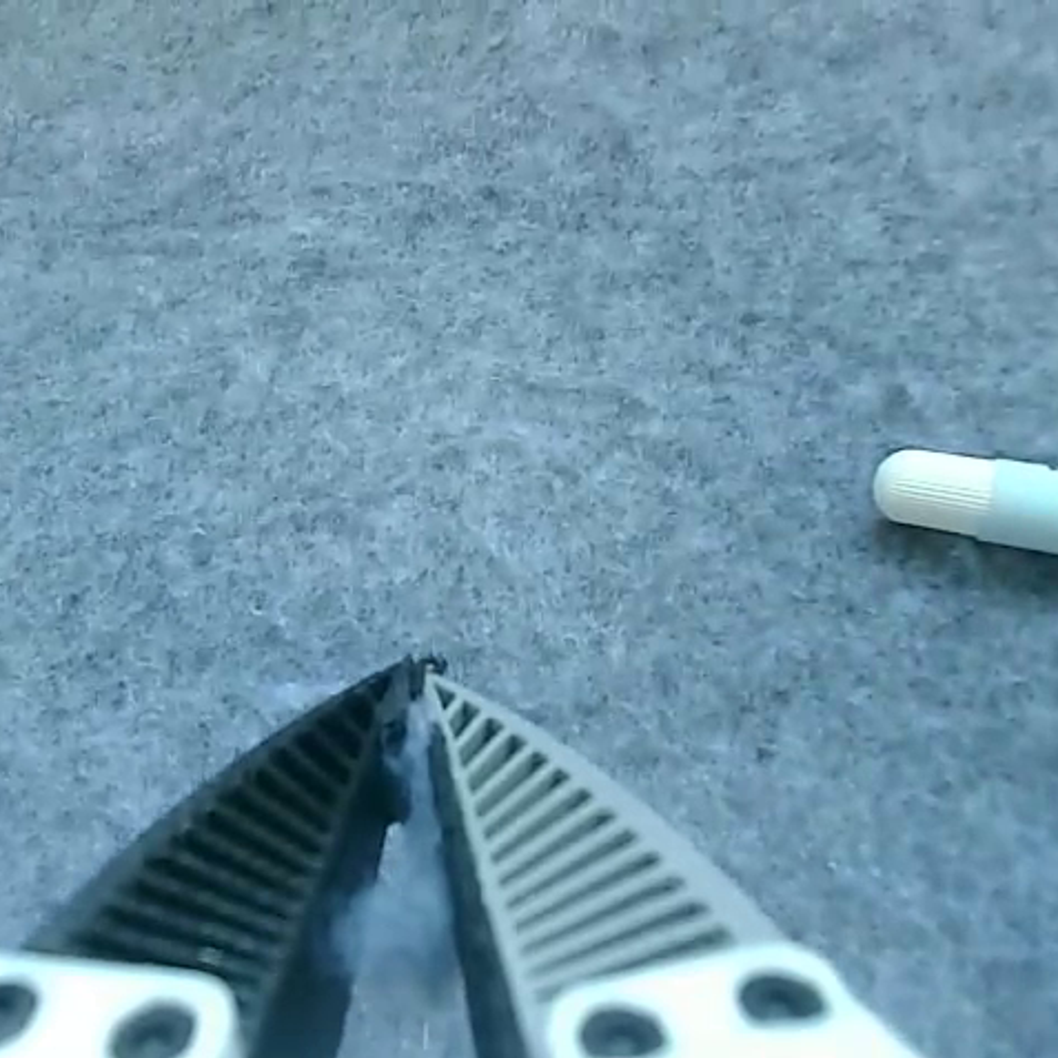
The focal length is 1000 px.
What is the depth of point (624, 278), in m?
0.182
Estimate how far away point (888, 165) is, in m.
0.178
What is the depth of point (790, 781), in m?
0.147
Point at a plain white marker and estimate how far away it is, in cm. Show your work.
Pixel: (1023, 506)
Edges: (1009, 547), (1023, 462)
Size in the image = √((1023 − 1009)² + (547 − 462)²) = 86 px
True size ≈ 1.3 cm
Depth = focal length × true size ÷ size in the image = 1000 × 1.3 ÷ 86 = 15.1 cm
